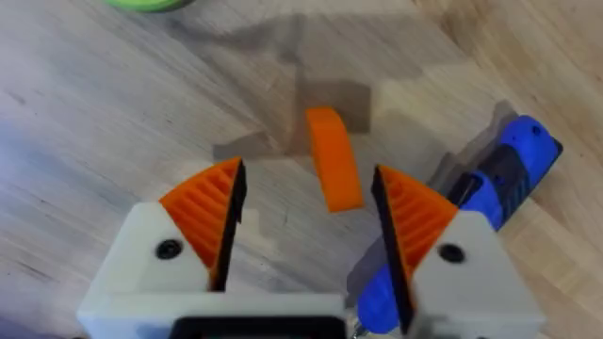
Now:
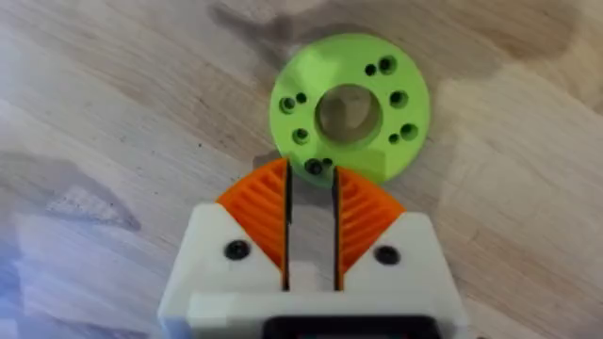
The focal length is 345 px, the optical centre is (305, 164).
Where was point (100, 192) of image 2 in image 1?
out of view
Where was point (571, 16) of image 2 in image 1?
out of view
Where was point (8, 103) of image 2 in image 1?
out of view
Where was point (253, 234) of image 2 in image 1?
moved
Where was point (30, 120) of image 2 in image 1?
out of view
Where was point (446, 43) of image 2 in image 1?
out of view
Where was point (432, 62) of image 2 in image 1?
out of view
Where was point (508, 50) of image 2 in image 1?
out of view
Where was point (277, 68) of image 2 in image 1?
out of view
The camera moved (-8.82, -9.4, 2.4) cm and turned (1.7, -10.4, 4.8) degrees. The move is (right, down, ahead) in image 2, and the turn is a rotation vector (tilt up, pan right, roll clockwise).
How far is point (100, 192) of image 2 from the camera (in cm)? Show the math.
Match in image 1: out of view, so can't triangulate
Depth by eye ≈ 23.9 cm
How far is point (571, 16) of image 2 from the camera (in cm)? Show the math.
Match in image 1: out of view, so can't triangulate
Depth by eye ≈ 19.1 cm
